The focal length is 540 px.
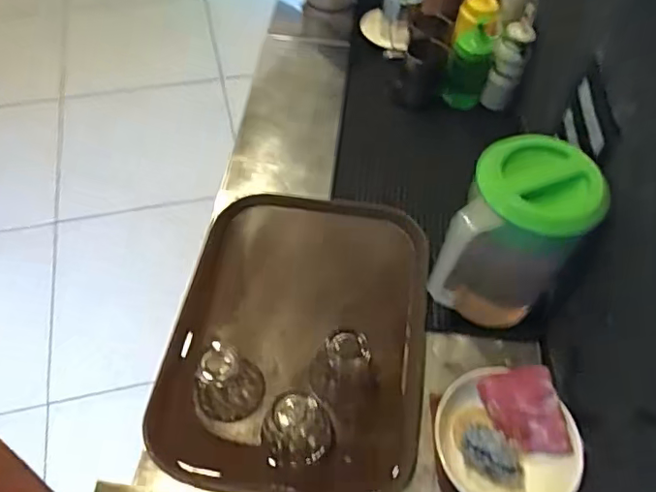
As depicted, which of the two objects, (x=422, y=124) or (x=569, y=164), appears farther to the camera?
(x=422, y=124)

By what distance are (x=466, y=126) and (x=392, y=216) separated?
28.2 cm

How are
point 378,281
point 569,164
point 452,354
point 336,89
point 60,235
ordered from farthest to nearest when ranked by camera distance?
1. point 60,235
2. point 336,89
3. point 378,281
4. point 452,354
5. point 569,164

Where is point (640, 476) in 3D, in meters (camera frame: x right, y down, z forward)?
(0.260, 0.191, 0.452)

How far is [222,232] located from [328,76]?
38.8 cm

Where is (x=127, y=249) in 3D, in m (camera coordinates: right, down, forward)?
(-0.700, 0.012, 1.895)

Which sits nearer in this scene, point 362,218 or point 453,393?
point 453,393

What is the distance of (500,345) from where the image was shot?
0.707m

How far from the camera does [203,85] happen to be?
2.289 metres

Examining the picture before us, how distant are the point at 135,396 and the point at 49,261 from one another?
2.304 ft

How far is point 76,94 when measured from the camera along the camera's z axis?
234.6cm

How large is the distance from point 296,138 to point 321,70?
17.2 cm

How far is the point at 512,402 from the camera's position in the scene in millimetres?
575

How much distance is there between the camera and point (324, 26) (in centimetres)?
109.3

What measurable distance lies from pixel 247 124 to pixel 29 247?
51.48 inches

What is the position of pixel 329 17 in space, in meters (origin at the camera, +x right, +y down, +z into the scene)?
(0.004, -0.469, 1.116)

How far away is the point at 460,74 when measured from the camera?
0.910 metres

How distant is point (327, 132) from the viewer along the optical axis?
0.938 m

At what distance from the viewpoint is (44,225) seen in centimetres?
183.1

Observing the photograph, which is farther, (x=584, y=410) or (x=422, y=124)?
(x=422, y=124)

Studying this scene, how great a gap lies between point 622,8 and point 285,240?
1.656 feet

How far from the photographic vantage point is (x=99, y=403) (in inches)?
56.24

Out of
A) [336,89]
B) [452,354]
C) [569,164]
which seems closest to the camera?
[569,164]
